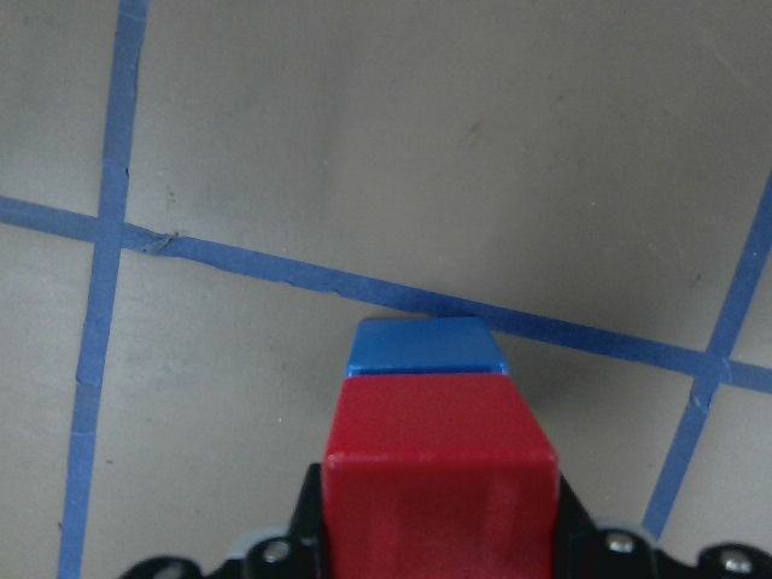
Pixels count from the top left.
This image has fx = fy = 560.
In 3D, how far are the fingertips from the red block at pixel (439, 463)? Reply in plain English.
The straight-line distance between the gripper tips and the red block at pixel (439, 463) is 4.1 centimeters.
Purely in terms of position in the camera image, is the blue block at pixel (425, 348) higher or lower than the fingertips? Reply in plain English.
The blue block at pixel (425, 348) is higher in the camera image.
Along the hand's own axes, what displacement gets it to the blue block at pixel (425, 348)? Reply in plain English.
Along the gripper's own axes, the blue block at pixel (425, 348) is offset from the fingertips by 0.0 centimeters to the left, 3.7 centimeters up and 2.4 centimeters forward.
